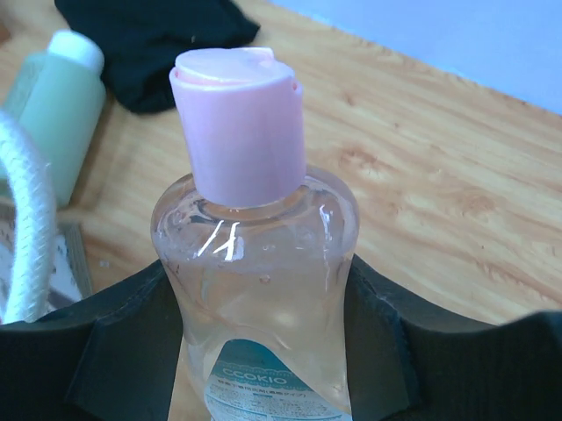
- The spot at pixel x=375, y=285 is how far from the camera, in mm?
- 97 millimeters.
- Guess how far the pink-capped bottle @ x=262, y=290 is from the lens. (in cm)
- 10.3 centimeters.
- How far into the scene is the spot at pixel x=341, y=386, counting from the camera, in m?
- 0.125 meters.
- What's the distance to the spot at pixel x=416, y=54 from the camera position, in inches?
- 15.1 inches.
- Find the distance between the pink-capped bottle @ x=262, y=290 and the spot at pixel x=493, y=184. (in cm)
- 32.4 centimeters.
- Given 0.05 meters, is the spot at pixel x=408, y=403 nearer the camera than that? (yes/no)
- No.
